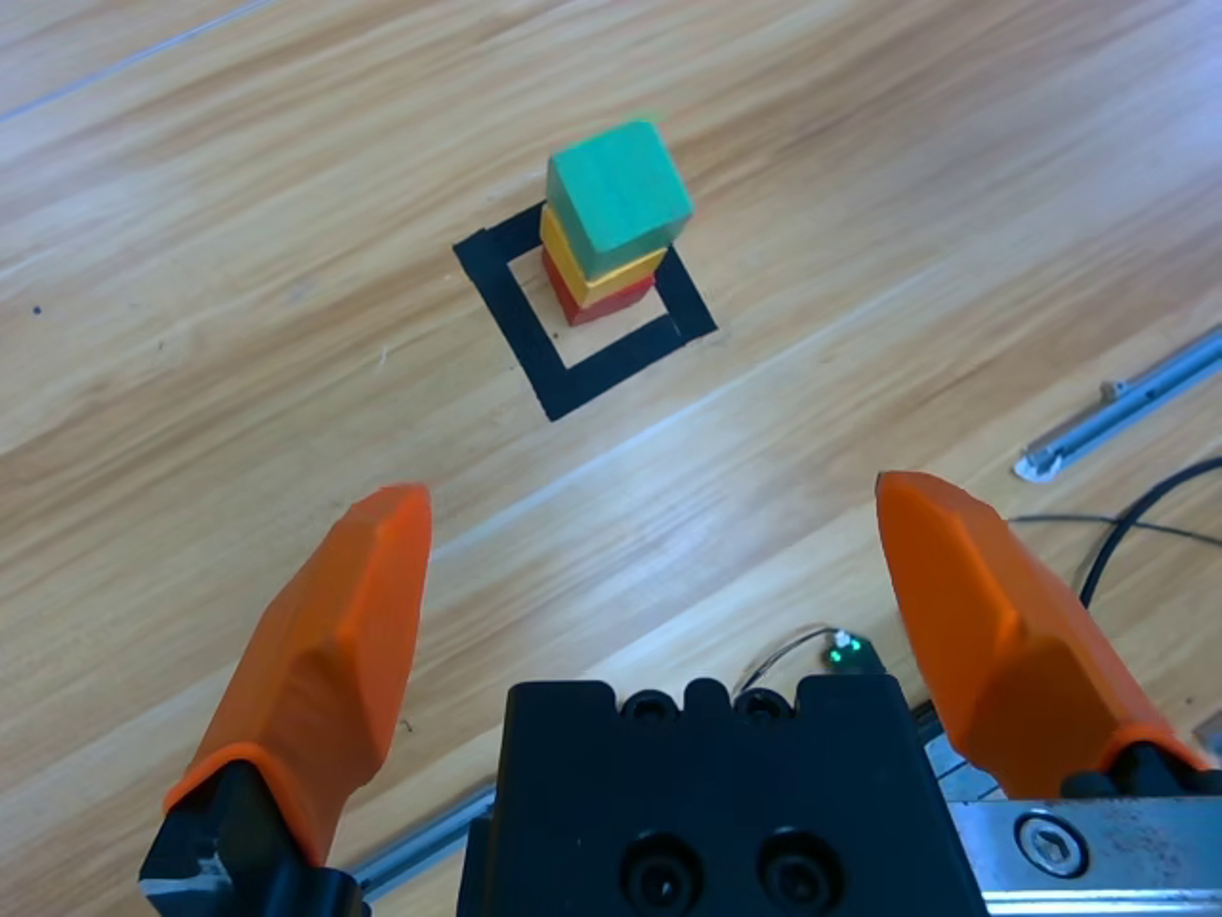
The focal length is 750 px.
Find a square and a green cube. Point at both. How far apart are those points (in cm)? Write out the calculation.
Square: at (562, 390), depth ~ 38.7 cm
Green cube: at (617, 191), depth ~ 27.3 cm
Difference in the image plane ~ 6.7 cm
Depth difference = 38.7 - 27.3 = 11.4 cm
Distance = sqrt(difference in the image plane**2 + depth difference**2) = sqrt(6.7**2 + 11.4**2) = 13.2 cm
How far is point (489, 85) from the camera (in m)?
0.388
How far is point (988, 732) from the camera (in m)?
0.100
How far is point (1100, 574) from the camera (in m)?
0.417
